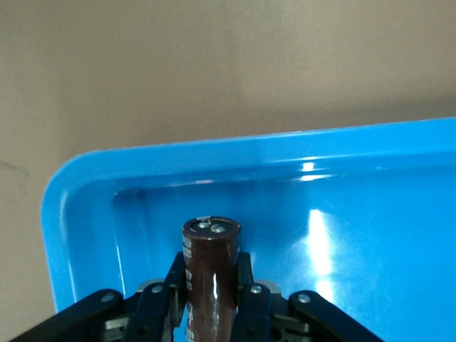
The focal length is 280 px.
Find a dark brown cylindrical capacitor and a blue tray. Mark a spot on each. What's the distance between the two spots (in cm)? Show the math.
Dark brown cylindrical capacitor: at (211, 238), depth ≈ 12.5 cm
Blue tray: at (345, 211), depth ≈ 15.6 cm
Offset in the image plane ≈ 7.4 cm
Depth offset = 15.6 - 12.5 = 3.1 cm
Straight-line distance = sqrt(offset in the image plane^2 + depth offset^2) = sqrt(7.4^2 + 3.1^2) = 8.0 cm
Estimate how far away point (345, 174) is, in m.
0.153
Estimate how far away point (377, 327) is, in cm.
16.3
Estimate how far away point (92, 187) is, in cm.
14.1
